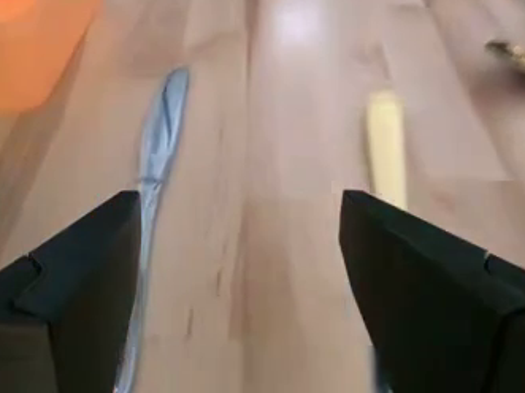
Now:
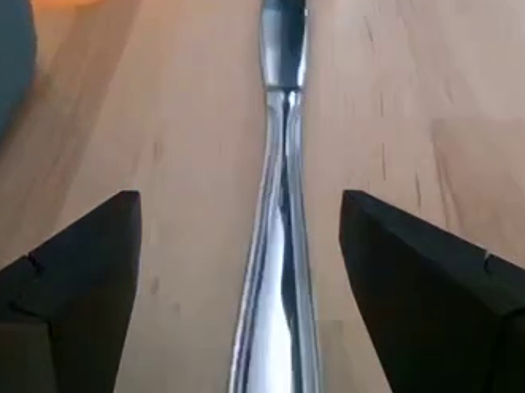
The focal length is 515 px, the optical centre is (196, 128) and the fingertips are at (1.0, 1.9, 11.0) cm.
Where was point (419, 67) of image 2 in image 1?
[248, 160]
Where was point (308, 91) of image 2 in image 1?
[168, 180]
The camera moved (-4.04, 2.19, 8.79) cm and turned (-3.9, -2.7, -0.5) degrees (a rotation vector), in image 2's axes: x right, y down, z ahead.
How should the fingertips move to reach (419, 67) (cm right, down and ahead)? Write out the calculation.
Match in image 1: (248, 160)
Lens distortion: small
Corrected for the turn = (248, 160) rotated by (3.9, 2.7, 0.5) degrees = (272, 126)
Shift in x = 272 - 419 = -147 px
Pixels from centre = 272 - 196 = 76 px
Depth = (focal length * move right - pixels from centre * move ahead) / shift = (515 * (-4.04) - 76 * 8.79) / (-147) = (-2080.6 - 668.04) / (-147) = -2748.64 / (-147) = 18.7 cm
Right of the camera = (x - centre x) * depth / focal length = (419 - 196) * 18.7 / 515 = 8.1 cm
Down from the camera = (y - centre y) * depth / focal length = (67 - 128) * 18.7 / 515 = -2.2 cm
Offset = (right, down, depth) - fingertips = (8.1, -2.2, 18.7) - (1.0, 1.9, 11.0) = (7.1, -4.1, 7.7) cm
Between the fingers? no
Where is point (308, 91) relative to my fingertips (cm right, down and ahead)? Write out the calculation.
Match in image 1: (168, 180)
Lens distortion: small
Corrected for the turn = (168, 180) rotated by (3.9, 2.7, 0.5) degrees = (192, 145)
Shift in x = 192 - 308 = -116 px
Pixels from centre = 192 - 196 = -4 px
Depth = (focal length * move right - pixels from centre * move ahead) / shift = (515 * (-4.04) - (-4) * 8.79) / (-116) = (-2080.6 - (-35.16)) / (-116) = -2045.44 / (-116) = 17.6 cm
Right of the camera = (x - centre x) * depth / focal length = (308 - 196) * 17.6 / 515 = 3.8 cm
Down from the camera = (y - centre y) * depth / focal length = (91 - 128) * 17.6 / 515 = -1.3 cm
Offset = (right, down, depth) - fingertips = (3.8, -1.3, 17.6) - (1.0, 1.9, 11.0) = (2.8, -3.2, 6.6) cm
Between the fingers? no
